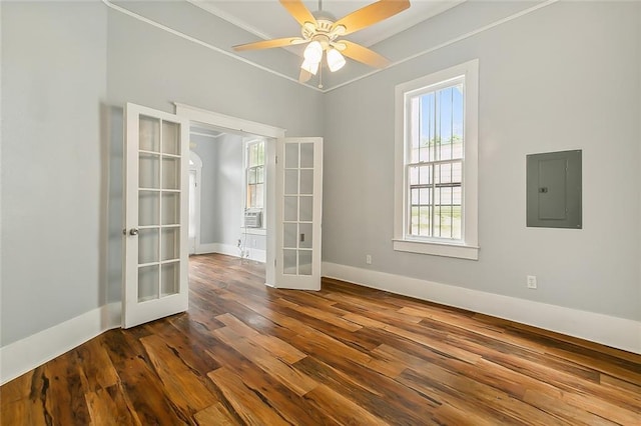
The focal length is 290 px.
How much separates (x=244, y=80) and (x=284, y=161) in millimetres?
1190

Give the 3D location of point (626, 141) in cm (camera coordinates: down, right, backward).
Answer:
(-59, 250, -234)

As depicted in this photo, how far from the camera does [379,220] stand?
413 centimetres

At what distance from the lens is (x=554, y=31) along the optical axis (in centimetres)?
267

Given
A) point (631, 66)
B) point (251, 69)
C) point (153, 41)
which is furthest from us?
point (251, 69)

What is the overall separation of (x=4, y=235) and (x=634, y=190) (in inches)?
182

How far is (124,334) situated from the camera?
102 inches

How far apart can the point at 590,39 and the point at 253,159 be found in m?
5.60

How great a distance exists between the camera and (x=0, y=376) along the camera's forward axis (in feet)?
5.98

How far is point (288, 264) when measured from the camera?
13.9 ft

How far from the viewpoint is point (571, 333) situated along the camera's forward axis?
2598mm

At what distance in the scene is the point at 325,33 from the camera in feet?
7.16

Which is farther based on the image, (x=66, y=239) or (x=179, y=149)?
(x=179, y=149)

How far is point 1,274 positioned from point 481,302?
409cm

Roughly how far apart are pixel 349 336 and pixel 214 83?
3.27 meters

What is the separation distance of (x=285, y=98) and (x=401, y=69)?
1685 millimetres

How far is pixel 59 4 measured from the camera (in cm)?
223

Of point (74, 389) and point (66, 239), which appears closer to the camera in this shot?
point (74, 389)

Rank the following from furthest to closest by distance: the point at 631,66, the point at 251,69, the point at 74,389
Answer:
the point at 251,69
the point at 631,66
the point at 74,389

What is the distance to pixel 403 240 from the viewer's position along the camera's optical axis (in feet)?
12.5

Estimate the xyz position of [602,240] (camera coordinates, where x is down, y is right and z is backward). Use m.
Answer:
(0.24, 2.43, -2.46)

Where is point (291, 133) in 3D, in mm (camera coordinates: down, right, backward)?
(-1232, -441, -4426)

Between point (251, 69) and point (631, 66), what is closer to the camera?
point (631, 66)
